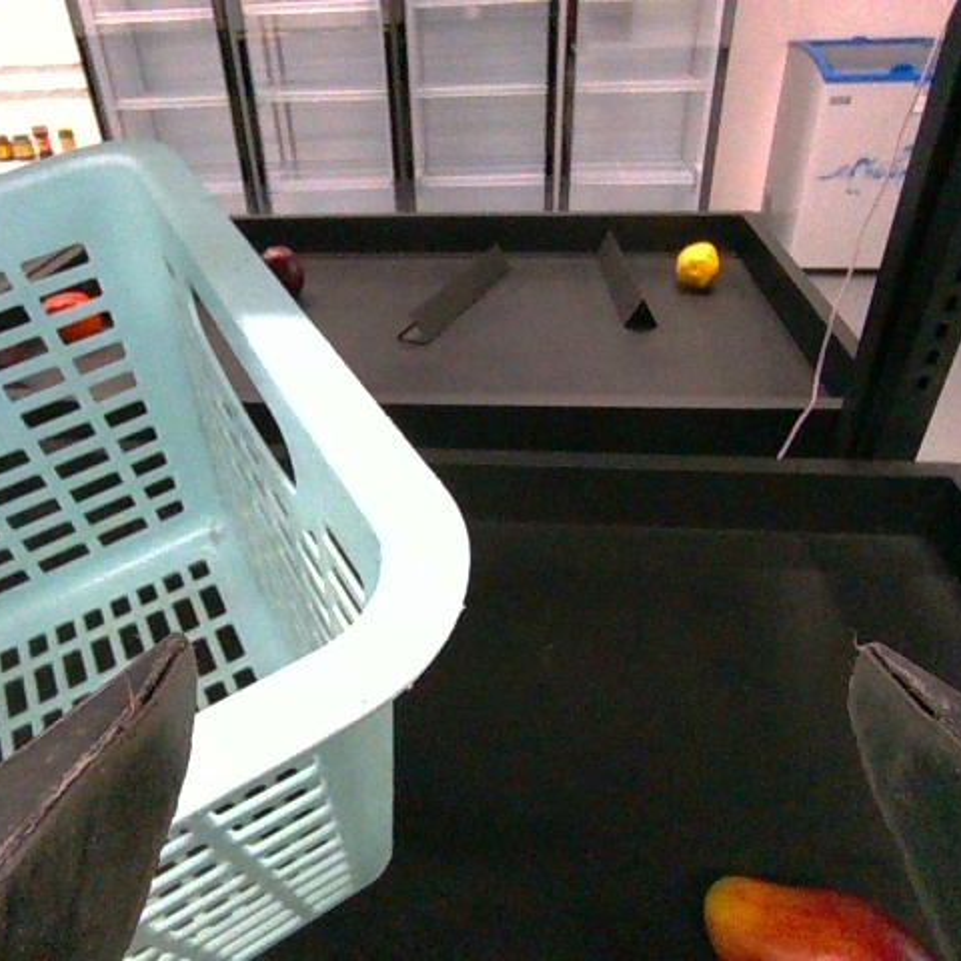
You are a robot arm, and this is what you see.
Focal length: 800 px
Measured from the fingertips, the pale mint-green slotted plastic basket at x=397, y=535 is 73 millimeters away.
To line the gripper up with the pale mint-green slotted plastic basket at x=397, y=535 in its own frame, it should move 21 millimeters to the left and 23 millimeters down.
